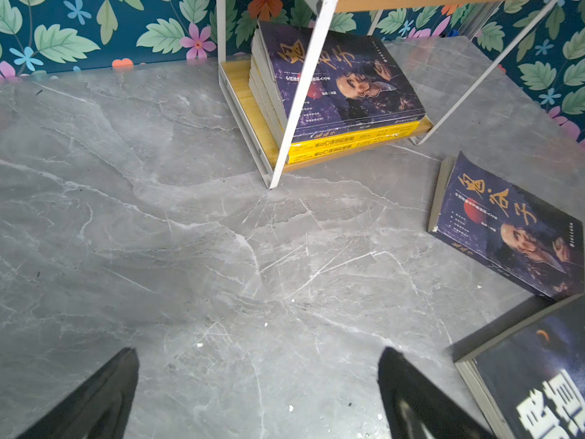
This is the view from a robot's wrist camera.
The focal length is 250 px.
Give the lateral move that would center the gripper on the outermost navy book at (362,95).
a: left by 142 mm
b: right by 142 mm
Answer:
b
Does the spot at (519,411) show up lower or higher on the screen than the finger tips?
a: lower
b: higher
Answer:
a
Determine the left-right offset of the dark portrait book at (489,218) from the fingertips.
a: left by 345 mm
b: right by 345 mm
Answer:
b
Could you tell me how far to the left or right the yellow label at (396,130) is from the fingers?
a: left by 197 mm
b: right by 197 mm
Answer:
b
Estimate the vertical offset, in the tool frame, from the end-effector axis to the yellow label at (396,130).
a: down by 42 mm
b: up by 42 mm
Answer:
b
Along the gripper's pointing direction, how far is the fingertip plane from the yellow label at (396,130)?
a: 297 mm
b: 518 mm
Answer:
a
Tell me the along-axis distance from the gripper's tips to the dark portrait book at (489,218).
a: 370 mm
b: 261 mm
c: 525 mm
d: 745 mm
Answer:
b
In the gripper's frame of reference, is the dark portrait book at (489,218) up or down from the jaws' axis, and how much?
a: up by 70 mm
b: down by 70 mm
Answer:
b
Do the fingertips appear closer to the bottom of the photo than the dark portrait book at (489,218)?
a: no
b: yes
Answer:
b
